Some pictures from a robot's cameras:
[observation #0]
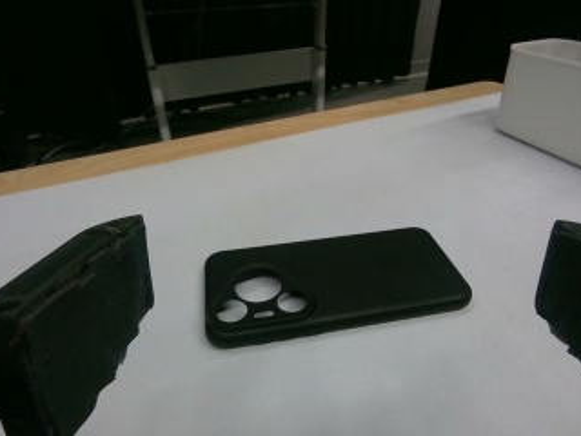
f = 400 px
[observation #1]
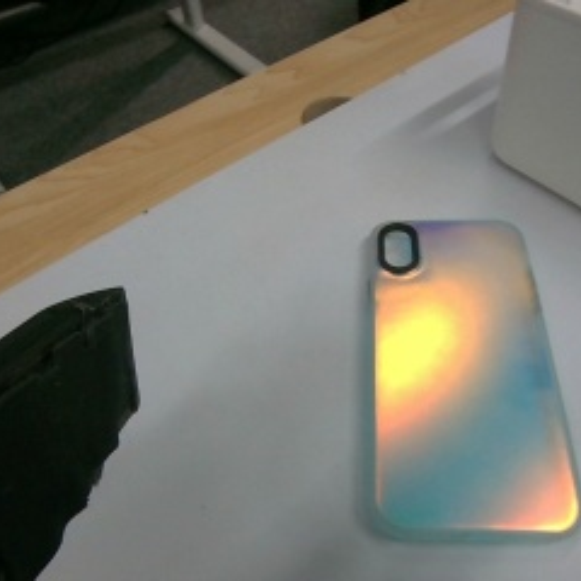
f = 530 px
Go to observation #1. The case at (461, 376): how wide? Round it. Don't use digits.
three inches
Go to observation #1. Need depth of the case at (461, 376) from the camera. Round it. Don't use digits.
nine inches
